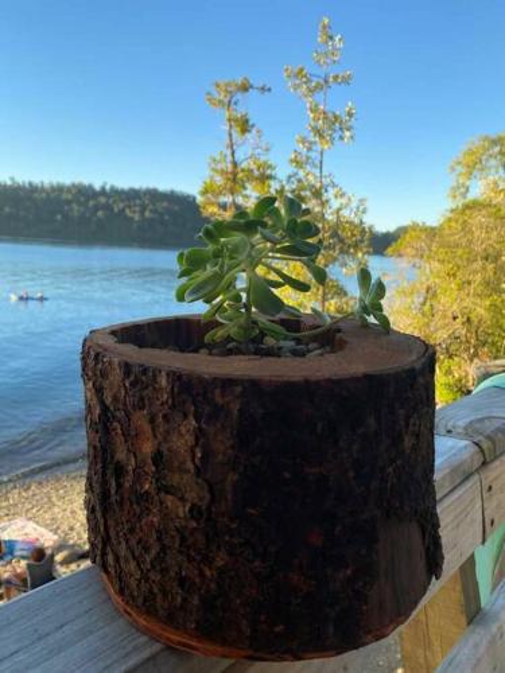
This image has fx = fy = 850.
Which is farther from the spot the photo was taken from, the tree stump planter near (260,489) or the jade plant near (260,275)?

The jade plant, it's more distant.

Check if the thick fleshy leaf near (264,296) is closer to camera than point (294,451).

no

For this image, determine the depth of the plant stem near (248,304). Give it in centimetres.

The camera is 50.4 centimetres from the plant stem near (248,304).

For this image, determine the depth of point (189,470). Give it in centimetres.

About 42.1 centimetres.

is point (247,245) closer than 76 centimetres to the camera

yes

